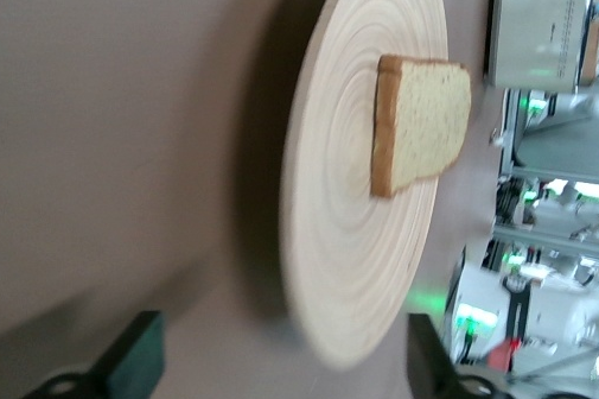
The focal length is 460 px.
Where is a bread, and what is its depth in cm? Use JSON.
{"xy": [424, 94], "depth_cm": 38.1}
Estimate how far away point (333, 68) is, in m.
0.259
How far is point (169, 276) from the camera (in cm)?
20.0
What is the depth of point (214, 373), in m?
0.238
